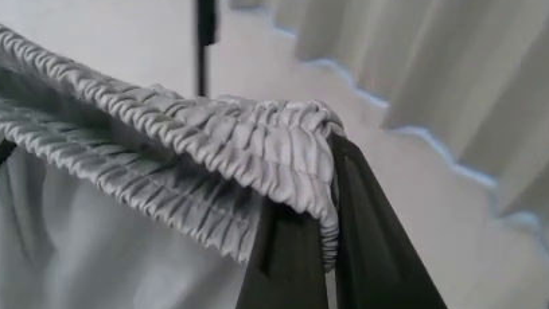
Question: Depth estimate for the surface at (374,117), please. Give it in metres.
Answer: Maybe 1.402 metres.

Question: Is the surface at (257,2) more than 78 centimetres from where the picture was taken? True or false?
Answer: true

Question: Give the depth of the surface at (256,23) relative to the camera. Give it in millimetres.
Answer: 1652 millimetres.

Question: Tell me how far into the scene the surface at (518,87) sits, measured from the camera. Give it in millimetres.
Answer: The camera is 1060 millimetres from the surface at (518,87).

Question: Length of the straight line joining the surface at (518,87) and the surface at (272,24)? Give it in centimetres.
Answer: Around 91.1 centimetres.

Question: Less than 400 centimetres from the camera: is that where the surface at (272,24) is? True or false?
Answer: true

